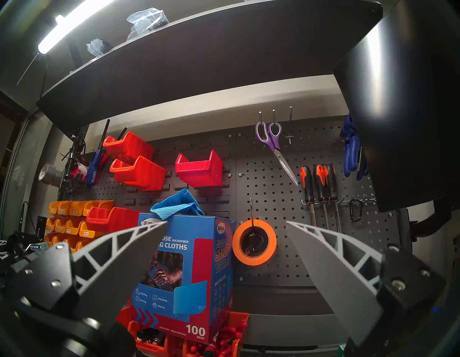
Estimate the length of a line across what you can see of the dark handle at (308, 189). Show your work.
Real span ≈ 10.7 cm
Edge pixels: (304, 166), (311, 203)
Apparent span = √((311 - 304)² + (203 - 166)²) = 38 px
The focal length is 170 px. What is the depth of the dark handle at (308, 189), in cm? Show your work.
Distance = focal length × real span / apparent span = 170 × 10.7 / 38 = 47.9 cm
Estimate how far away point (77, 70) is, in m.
0.539
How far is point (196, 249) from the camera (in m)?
0.321
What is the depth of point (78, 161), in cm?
67.6
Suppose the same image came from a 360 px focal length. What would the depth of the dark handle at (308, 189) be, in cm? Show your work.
Distance = focal length × real span / apparent span = 360 × 10.7 / 38 = 101.4 cm
